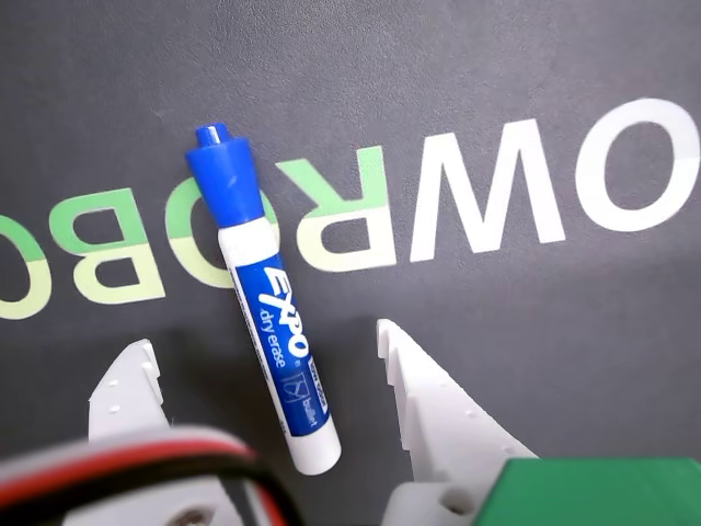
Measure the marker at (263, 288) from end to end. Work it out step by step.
True size ≈ 12.1 cm
Endpoints: (209, 126), (324, 471)
Size in the image = √((324 − 209)² + (471 − 126)²) = 364 px
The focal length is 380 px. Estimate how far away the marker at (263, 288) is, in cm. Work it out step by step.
Depth = focal length × true size ÷ size in the image = 380 × 12.1 ÷ 364 = 12.6 cm
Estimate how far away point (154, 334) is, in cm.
14.3
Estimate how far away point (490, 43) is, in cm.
10.9
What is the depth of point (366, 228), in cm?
12.7
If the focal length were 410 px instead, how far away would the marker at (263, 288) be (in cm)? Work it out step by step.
Depth = focal length × true size ÷ size in the image = 410 × 12.1 ÷ 364 = 13.6 cm
